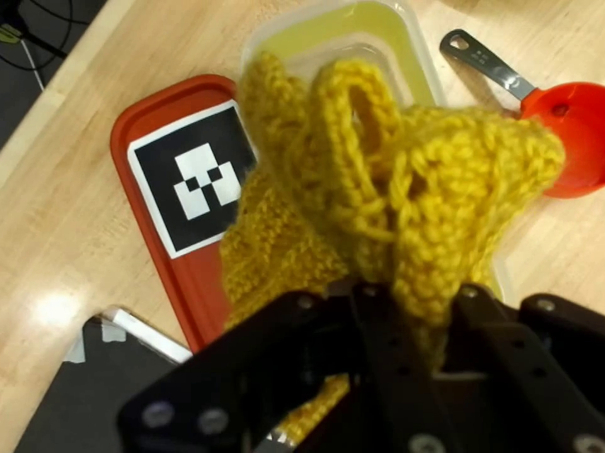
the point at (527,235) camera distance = 33.7 centimetres
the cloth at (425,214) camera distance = 12.7 centimetres
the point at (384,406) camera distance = 7.6 centimetres
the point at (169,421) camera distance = 8.3 centimetres
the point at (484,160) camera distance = 13.2 centimetres
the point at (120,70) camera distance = 35.8 centimetres
